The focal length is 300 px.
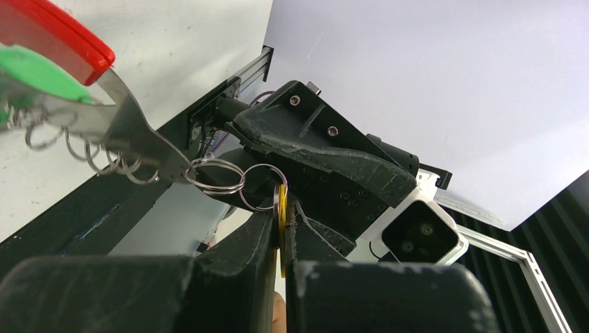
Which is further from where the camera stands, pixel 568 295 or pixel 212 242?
pixel 568 295

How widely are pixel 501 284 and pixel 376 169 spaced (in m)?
2.72

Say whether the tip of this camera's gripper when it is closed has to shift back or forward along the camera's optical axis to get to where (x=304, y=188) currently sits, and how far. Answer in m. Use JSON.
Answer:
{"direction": "forward", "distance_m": 0.050}

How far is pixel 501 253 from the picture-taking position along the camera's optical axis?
0.89 meters

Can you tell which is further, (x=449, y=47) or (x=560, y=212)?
(x=560, y=212)

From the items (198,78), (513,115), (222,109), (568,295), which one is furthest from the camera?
(568,295)

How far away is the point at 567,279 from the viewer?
5.977 feet

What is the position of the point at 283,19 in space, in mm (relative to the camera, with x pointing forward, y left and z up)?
(729, 22, 367)

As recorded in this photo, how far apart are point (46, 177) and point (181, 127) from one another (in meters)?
0.22

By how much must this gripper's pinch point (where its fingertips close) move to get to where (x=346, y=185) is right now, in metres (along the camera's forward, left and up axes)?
(0.048, -0.041, 0.007)

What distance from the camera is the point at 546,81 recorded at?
2.300ft

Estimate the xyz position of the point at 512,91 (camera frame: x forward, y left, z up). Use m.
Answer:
(0.731, -0.542, 0.193)

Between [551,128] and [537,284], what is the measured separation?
1.354 feet

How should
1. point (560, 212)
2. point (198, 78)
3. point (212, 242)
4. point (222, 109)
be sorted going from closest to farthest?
point (198, 78) → point (222, 109) → point (212, 242) → point (560, 212)

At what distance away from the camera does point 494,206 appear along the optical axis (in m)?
0.94

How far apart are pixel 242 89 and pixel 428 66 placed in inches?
17.94

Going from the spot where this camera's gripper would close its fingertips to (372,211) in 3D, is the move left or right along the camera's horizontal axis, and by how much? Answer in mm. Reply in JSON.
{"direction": "right", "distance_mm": 58}

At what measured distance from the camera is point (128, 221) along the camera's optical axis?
0.40 m

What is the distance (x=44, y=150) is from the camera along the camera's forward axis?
0.766 feet

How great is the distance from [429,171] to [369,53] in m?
0.39

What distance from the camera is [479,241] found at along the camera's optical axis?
0.88 m

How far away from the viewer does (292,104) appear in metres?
0.18

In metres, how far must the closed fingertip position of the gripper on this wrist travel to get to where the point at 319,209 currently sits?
0.06

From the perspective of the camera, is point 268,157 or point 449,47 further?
point 449,47

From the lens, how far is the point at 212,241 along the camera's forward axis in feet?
3.10

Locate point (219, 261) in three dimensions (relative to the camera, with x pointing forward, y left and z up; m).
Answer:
(0.071, 0.017, -0.022)

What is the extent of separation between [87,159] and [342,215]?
0.24 metres
